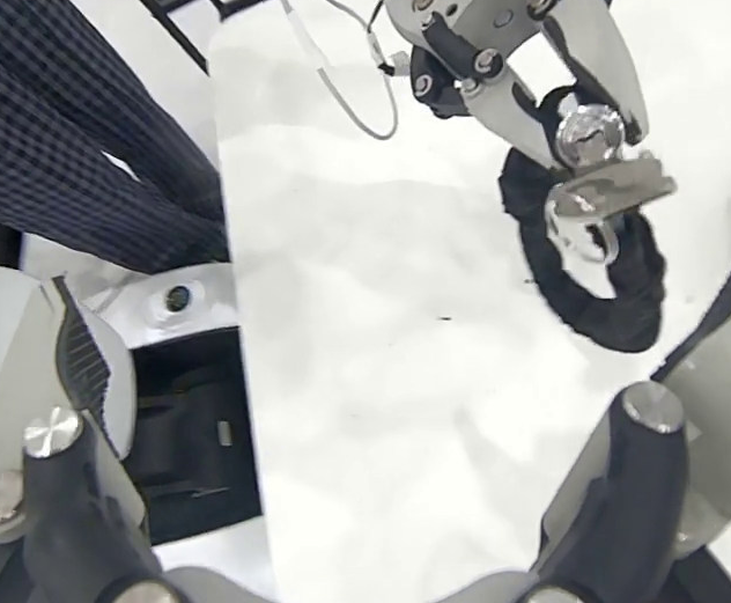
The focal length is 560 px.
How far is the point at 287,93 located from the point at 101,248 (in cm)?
53.7

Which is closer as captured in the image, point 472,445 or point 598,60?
point 598,60

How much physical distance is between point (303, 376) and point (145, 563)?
49.1 centimetres

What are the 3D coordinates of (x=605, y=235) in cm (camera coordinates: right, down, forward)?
(8.7, -2.4, 19.9)

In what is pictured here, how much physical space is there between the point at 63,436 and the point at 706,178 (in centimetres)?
55.4

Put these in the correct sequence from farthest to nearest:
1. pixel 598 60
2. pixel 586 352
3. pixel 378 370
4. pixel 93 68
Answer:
pixel 93 68 → pixel 378 370 → pixel 586 352 → pixel 598 60

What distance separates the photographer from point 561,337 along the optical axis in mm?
495

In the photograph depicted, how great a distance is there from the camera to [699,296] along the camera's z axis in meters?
0.468

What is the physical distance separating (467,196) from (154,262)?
30.43 inches

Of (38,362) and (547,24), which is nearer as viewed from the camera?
(38,362)

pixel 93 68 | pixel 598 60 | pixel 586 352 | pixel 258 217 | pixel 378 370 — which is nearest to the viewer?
pixel 598 60

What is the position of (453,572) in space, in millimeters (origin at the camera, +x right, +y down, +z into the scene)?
(71, 227, 479)

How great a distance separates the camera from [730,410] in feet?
0.262

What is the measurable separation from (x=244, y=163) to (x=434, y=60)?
18.59 inches

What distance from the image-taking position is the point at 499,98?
0.194 metres

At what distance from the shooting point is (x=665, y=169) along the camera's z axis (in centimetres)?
50.0

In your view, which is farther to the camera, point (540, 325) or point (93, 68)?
point (93, 68)

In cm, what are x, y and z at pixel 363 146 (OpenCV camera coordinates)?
(-0.7, -17.3, 60.5)

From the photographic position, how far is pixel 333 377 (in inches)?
21.68

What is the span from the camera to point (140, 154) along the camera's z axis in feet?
3.266

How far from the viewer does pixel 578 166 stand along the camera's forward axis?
6.61 inches

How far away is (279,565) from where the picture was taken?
525 millimetres

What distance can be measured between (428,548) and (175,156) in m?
0.867
